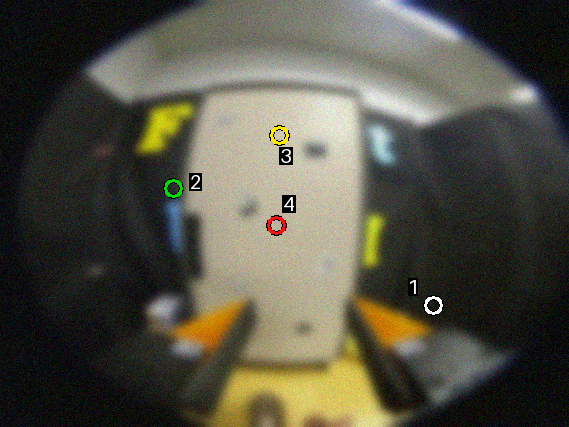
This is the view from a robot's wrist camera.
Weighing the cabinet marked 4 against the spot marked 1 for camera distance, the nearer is the cabinet marked 4.
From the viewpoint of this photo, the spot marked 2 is 83 centimeters away.
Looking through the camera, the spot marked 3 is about 36 centimeters away.
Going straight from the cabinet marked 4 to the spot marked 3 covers 21 centimeters.
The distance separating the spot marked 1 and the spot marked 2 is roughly 154 centimeters.
